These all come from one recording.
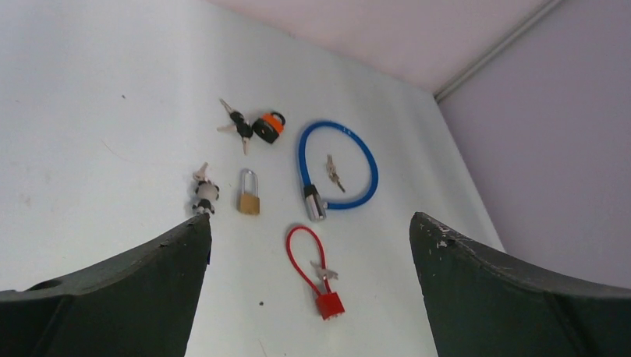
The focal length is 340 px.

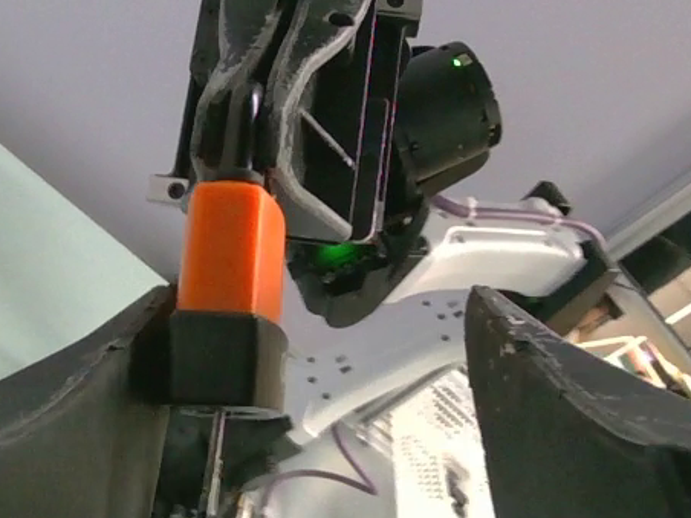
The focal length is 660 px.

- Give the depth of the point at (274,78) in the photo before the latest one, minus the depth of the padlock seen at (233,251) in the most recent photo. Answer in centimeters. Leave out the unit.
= 54.4
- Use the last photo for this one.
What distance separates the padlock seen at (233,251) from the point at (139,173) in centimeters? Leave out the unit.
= 72.3
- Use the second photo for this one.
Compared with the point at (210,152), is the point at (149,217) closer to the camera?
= no
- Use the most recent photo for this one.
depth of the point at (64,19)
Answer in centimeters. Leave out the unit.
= 70.6
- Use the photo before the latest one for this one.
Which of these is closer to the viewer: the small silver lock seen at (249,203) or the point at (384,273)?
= small silver lock seen at (249,203)
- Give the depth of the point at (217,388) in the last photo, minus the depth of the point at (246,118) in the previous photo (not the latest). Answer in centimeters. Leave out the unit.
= -45.5
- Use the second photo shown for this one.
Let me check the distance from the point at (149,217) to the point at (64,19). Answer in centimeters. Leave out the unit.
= 25.3
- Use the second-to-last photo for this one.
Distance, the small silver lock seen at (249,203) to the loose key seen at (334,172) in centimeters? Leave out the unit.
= 19.9
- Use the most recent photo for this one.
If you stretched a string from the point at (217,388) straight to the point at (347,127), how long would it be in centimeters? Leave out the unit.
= 11.4
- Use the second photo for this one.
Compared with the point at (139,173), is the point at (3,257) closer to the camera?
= yes
